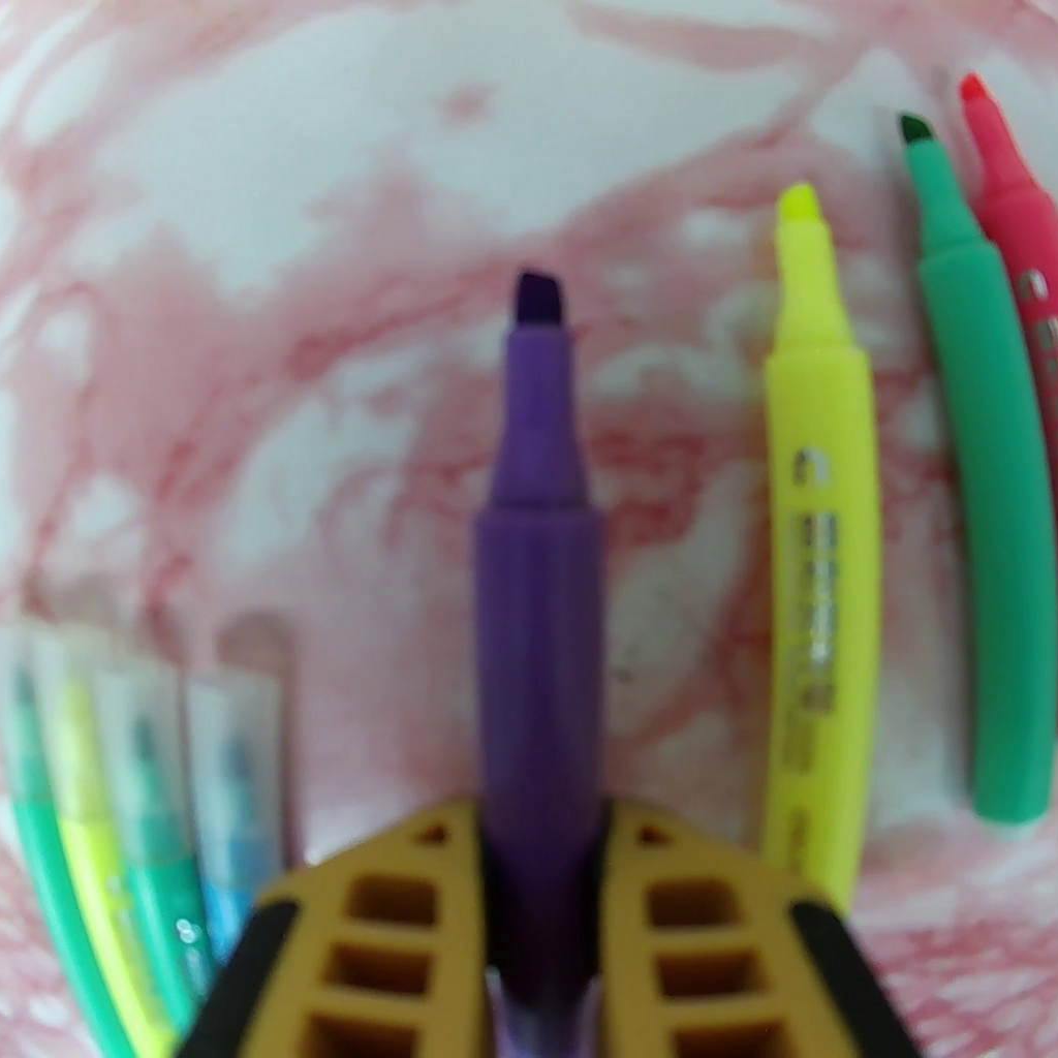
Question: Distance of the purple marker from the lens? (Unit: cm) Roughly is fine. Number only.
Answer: 7

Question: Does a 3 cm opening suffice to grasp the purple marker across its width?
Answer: yes

